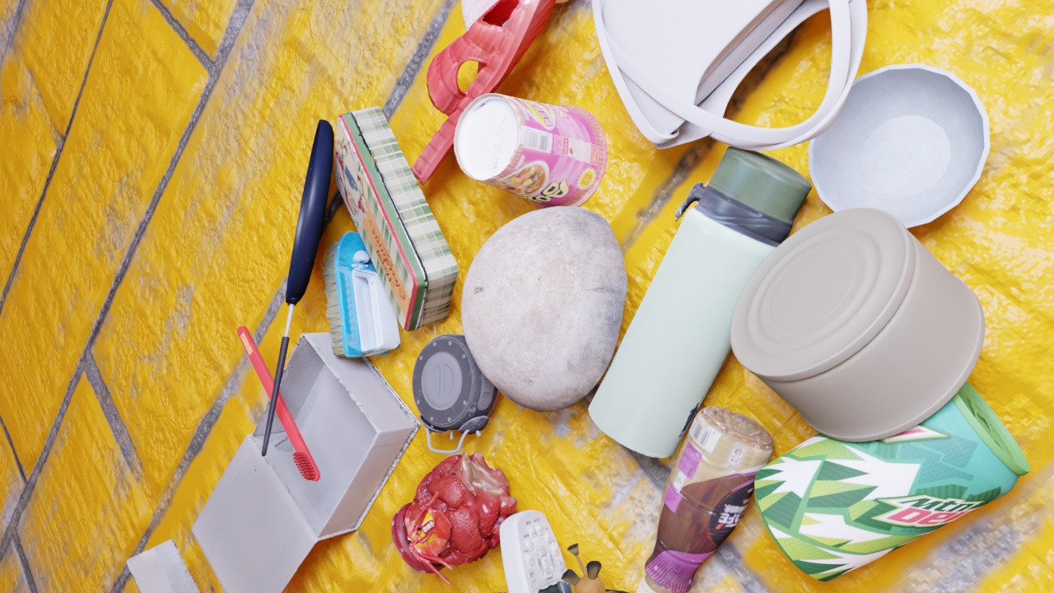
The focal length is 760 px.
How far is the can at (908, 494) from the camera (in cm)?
48.2
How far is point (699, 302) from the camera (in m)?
0.52
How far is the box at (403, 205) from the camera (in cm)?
74.4
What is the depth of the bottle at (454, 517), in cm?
69.3
